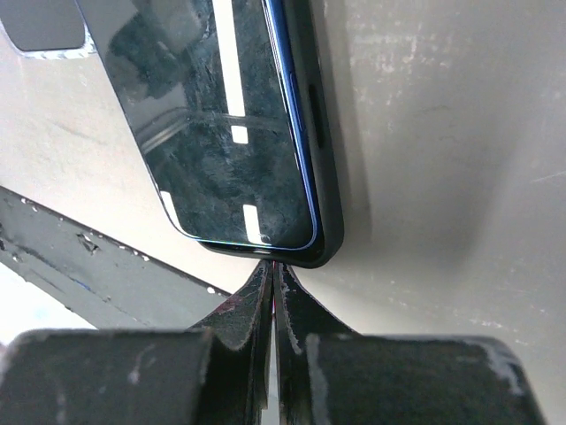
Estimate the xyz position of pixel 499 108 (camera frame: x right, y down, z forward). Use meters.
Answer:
(0.054, -0.027, 0.086)

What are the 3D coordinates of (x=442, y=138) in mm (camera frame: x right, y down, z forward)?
(44, -21, 96)

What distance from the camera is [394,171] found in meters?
0.107

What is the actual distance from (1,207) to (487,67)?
1.277 feet

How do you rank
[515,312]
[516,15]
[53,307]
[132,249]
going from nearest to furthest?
1. [516,15]
2. [515,312]
3. [132,249]
4. [53,307]

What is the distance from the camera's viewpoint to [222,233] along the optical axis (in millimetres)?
139

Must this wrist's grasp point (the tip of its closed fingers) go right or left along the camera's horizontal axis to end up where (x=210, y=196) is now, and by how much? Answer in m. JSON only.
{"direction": "left", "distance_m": 0.024}

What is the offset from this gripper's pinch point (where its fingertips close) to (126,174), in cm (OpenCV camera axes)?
(-8.2, -4.2, 3.9)

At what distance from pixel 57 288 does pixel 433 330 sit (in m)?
0.333

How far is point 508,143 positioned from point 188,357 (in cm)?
9.3

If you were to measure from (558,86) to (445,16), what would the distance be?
30 millimetres

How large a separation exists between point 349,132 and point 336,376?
9.0 centimetres

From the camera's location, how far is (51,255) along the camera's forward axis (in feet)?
0.981

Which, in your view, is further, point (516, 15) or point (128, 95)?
point (128, 95)

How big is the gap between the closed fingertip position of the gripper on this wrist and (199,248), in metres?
0.053

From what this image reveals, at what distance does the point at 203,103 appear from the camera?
11.1cm

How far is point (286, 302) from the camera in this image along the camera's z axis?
0.309 feet

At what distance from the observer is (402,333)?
0.135 m

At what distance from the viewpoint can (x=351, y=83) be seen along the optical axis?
0.102m

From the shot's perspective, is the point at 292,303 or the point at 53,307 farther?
the point at 53,307

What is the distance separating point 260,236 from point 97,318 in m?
0.246

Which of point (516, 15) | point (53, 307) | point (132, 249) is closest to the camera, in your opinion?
point (516, 15)

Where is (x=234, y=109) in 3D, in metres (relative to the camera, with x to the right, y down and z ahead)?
(-0.015, -0.033, 0.106)

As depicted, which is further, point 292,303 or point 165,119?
point 165,119

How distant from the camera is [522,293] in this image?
0.104 m

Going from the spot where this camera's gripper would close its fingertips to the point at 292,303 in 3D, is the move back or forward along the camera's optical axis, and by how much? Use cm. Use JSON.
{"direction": "back", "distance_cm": 5.6}

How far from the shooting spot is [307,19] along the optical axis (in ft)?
0.314
